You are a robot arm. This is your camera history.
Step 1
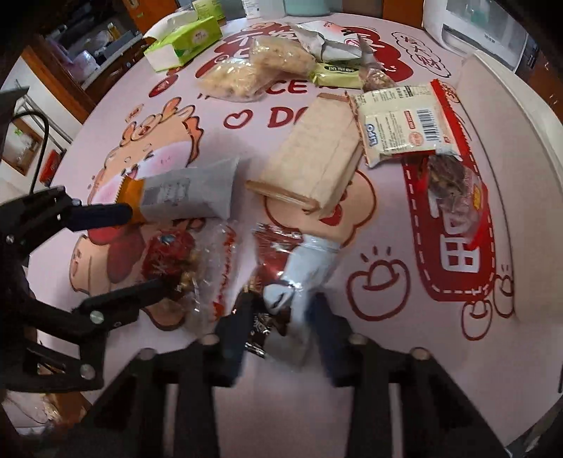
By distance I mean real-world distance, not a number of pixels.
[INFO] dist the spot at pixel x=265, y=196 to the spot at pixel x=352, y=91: 6.1 in.
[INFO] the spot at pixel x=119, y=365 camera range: 5.1 in.
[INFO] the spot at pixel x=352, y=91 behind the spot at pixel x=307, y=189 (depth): 1.7 in.
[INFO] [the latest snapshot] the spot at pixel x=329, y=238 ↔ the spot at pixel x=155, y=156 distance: 7.6 in.
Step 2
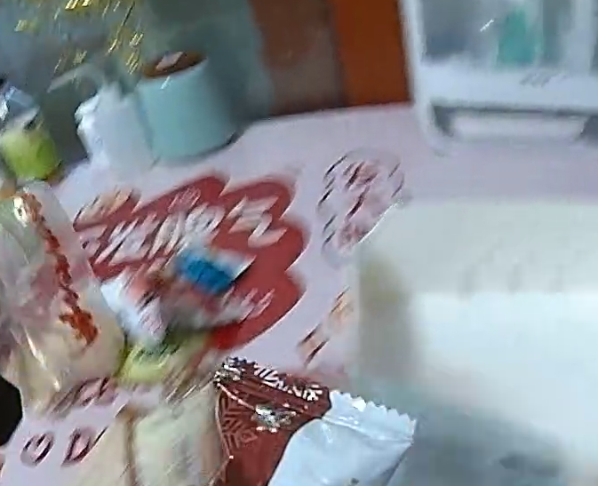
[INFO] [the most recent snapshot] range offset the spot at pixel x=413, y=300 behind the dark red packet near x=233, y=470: 12.2 in.
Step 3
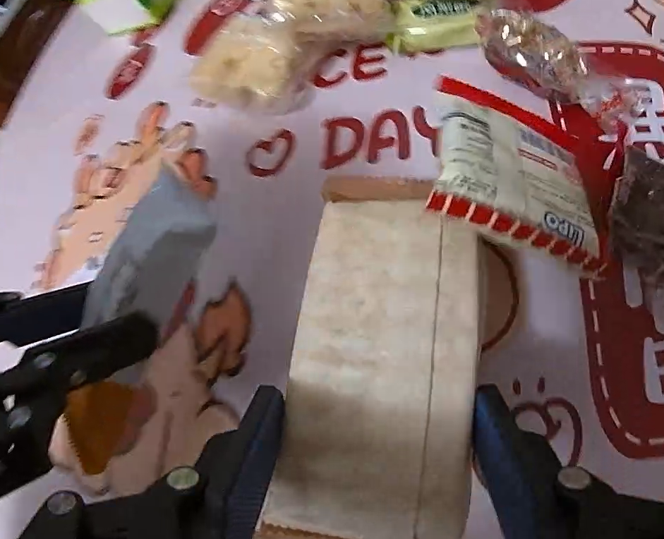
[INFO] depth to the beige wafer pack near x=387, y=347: 4.7 in.
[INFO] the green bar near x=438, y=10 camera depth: 8.0 in.
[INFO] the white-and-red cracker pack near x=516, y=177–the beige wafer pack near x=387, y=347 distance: 2.8 in.
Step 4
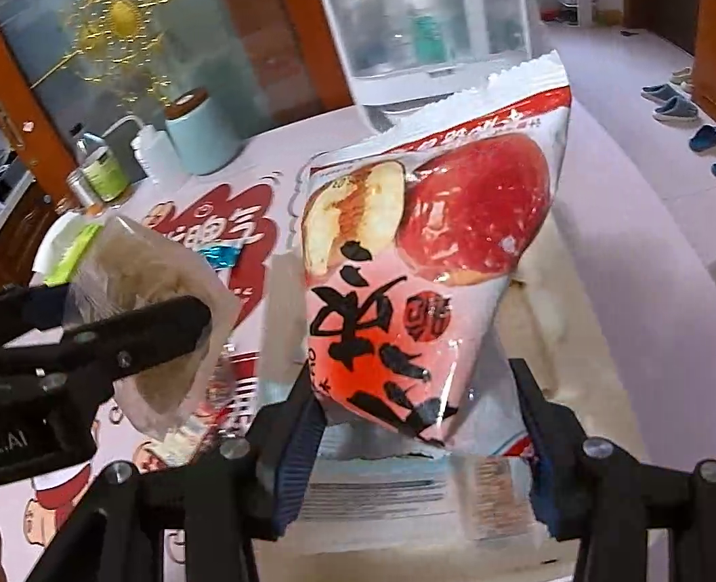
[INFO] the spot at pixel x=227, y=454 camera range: 3.1 in.
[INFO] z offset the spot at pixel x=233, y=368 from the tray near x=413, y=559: 7.3 in.
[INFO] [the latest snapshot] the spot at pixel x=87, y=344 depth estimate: 3.7 in.
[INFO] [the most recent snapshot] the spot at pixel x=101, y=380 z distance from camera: 3.7 in.
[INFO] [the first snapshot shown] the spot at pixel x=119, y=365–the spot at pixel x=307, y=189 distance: 8.6 in.
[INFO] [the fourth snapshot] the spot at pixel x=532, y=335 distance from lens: 12.8 in.
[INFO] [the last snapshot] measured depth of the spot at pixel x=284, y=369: 12.9 in.
